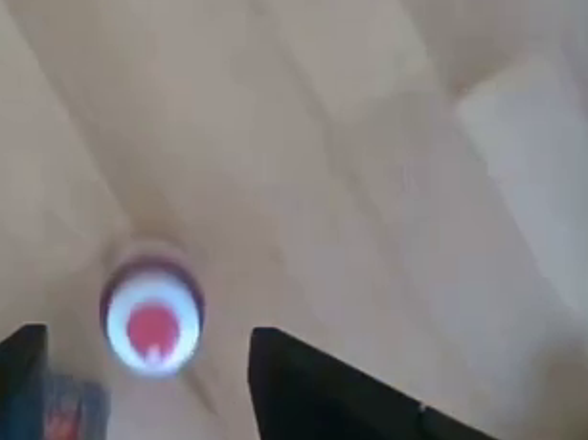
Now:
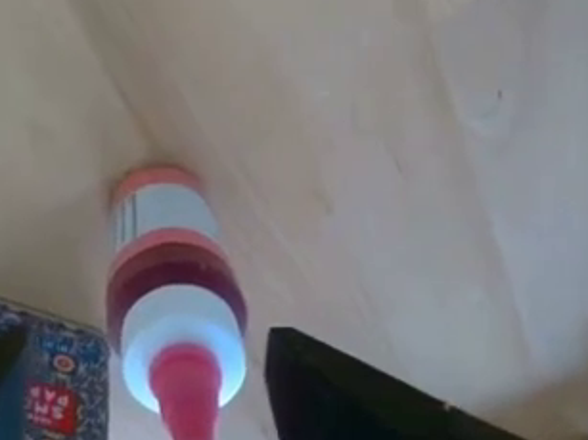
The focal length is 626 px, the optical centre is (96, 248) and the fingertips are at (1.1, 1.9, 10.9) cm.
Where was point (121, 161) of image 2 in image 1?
[112, 237]
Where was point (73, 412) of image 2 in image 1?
[74, 430]
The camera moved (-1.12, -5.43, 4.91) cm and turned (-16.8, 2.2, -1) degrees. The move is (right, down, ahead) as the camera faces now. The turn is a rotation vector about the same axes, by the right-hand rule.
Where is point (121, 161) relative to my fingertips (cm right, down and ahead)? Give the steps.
Match in image 1: (112, 237)
Lens distortion: small
Corrected for the turn = (112, 237) rotated by (16.8, -2.2, 1) degrees = (90, 47)
Parallax in y = 47 - 161 = -114 px
Pixels from centre = 47 - 248 = -201 px
Depth = (focal length * move down - pixels from centre * move ahead) / parallax = (626 * (-5.43) - (-201) * 4.91) / (-114) = (-3399.18 - (-986.91)) / (-114) = -2412.27 / (-114) = 21.2 cm
Right of the camera = (x - centre x) * depth / focal length = (121 - 96) * 21.2 / 626 = 0.8 cm
Down from the camera = (y - centre y) * depth / focal length = (161 - 248) * 21.2 / 626 = -2.9 cm
Offset = (right, down, depth) - fingertips = (0.8, -2.9, 21.2) - (1.1, 1.9, 10.9) = (-0.3, -4.8, 10.3) cm
Between the fingers? no
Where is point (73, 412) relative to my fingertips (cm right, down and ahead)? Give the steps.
Match in image 1: (74, 430)
Lens distortion: small
Corrected for the turn = (74, 430) rotated by (16.8, -2.2, 1) degrees = (50, 241)
Parallax in y = 241 - 412 = -171 px
Pixels from centre = 241 - 248 = -7 px
Depth = (focal length * move down - pixels from centre * move ahead) / parallax = (626 * (-5.43) - (-7) * 4.91) / (-171) = (-3399.18 - (-34.37)) / (-171) = -3364.81 / (-171) = 19.7 cm
Right of the camera = (x - centre x) * depth / focal length = (73 - 96) * 19.7 / 626 = -0.7 cm
Down from the camera = (y - centre y) * depth / focal length = (412 - 248) * 19.7 / 626 = 5.2 cm
Offset = (right, down, depth) - fingertips = (-0.7, 5.2, 19.7) - (1.1, 1.9, 10.9) = (-1.8, 3.3, 8.8) cm
Between the fingers? no
